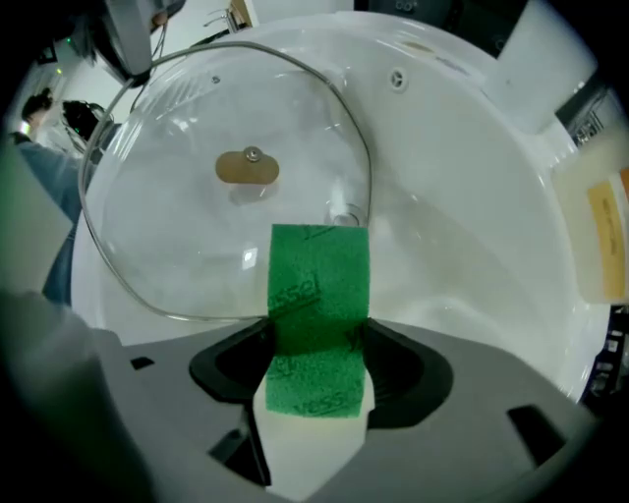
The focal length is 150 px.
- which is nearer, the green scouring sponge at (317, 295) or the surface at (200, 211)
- The green scouring sponge at (317, 295)
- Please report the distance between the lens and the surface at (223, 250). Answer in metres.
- Around 0.175 metres
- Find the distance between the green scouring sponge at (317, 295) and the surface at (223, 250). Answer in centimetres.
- Around 14.8 centimetres
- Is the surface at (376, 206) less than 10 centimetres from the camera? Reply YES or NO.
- NO
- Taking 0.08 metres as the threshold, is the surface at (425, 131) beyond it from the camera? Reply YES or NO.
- YES
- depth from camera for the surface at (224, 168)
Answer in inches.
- Around 5.4 inches
